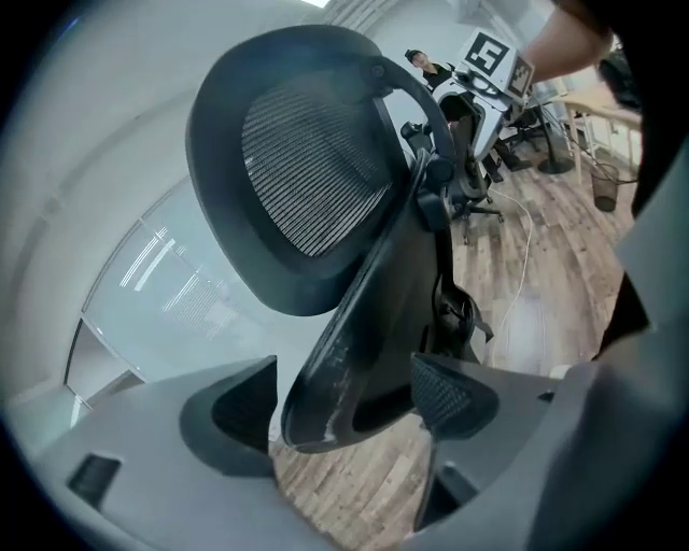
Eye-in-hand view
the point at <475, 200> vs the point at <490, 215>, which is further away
the point at <490, 215>
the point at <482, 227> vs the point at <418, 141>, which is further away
the point at <418, 141>
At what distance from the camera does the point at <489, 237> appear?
105.7 centimeters
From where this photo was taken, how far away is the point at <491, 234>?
105.5 centimeters
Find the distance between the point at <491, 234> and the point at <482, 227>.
13.8 centimeters
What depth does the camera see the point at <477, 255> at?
106.1 centimeters
